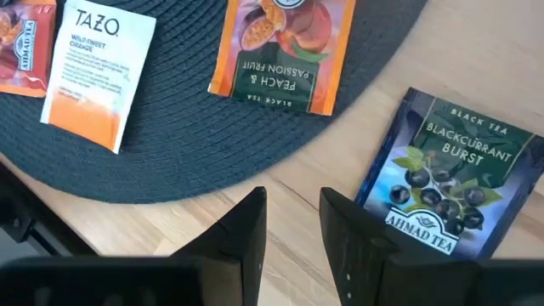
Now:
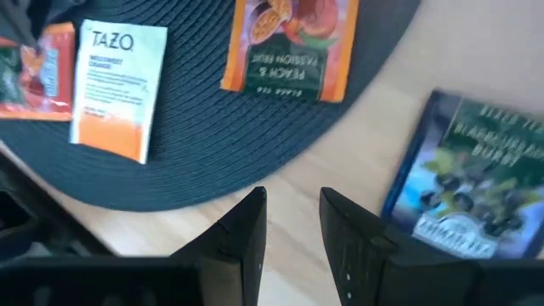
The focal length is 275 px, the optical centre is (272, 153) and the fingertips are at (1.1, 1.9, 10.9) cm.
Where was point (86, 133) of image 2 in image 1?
[58, 114]
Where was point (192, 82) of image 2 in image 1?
[177, 78]
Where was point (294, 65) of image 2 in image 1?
[285, 76]
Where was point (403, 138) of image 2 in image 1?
[378, 135]
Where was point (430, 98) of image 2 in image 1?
[406, 95]
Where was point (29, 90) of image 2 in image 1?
[0, 60]
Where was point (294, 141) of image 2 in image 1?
[273, 150]
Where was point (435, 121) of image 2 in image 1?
[408, 117]
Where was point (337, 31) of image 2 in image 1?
[329, 46]
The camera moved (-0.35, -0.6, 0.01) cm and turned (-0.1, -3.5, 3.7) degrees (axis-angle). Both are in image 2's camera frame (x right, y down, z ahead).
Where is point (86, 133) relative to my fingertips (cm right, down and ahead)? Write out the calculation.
Same point in image 1: (58, 114)
Lens distortion: small
With the camera's turn undone = (58, 114) rotated by (0.1, 3.5, -3.7) degrees = (82, 128)
Shift in y = 128 − 133 = -5 px, too small to triangulate
Estimated depth ≈ 18.3 cm
Right of the camera = (x − centre x) × depth ÷ focal length = (86 − 272) × 18.3 ÷ 275 = -12.4 cm
Down from the camera = (y − centre y) × depth ÷ focal length = (133 − 153) × 18.3 ÷ 275 = -1.3 cm
Offset = (right, down, depth) − fingertips = (-12.4, -1.3, 18.3) − (1.1, 1.9, 10.9) = (-13.5, -3.2, 7.4) cm
Between the fingers? no
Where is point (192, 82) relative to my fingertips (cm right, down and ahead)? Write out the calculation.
Same point in image 1: (177, 78)
Lens distortion: small
With the camera's turn undone = (177, 78) rotated by (0.1, 3.5, -3.7) degrees = (191, 85)
Shift in y = 85 − 82 = 3 px, too small to triangulate
Estimated depth ≈ 15.9 cm
Right of the camera = (x − centre x) × depth ÷ focal length = (192 − 272) × 15.9 ÷ 275 = -4.6 cm
Down from the camera = (y − centre y) × depth ÷ focal length = (82 − 153) × 15.9 ÷ 275 = -4.1 cm
Offset = (right, down, depth) − fingertips = (-4.6, -4.1, 15.9) − (1.1, 1.9, 10.9) = (-5.7, -6.0, 5.0) cm
Between the fingers? no
